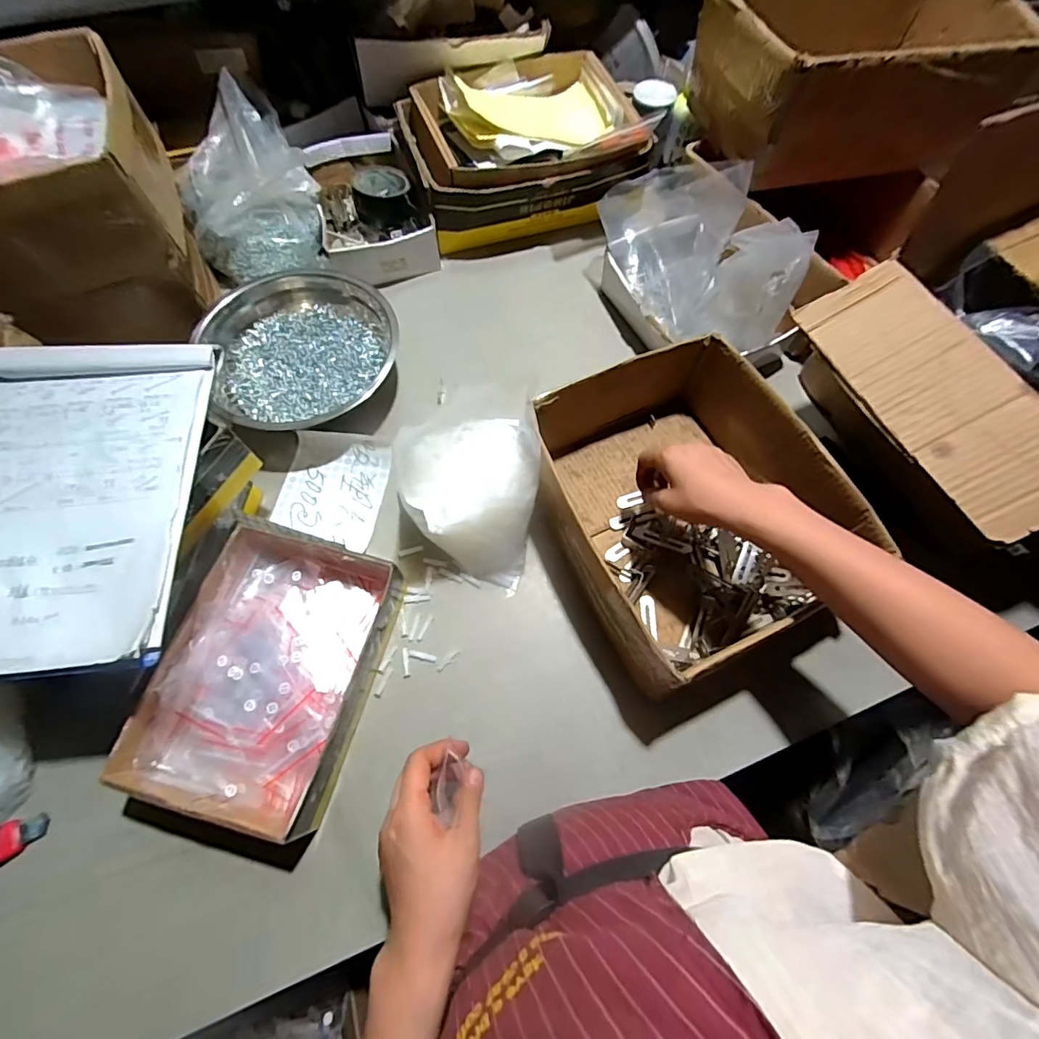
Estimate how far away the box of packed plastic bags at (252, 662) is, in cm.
49.0
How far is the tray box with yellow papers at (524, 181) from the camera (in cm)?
76.6
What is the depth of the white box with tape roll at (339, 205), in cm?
76.0
